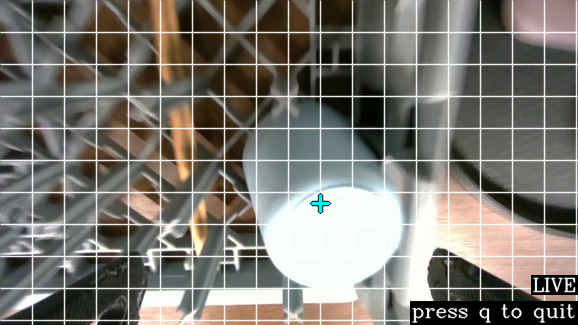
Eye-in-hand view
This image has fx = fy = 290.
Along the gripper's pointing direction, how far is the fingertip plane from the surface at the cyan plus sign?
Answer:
2.0 centimetres
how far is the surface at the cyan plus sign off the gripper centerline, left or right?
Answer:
1.2 centimetres to the right
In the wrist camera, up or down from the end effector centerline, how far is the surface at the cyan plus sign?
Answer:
1.1 centimetres up
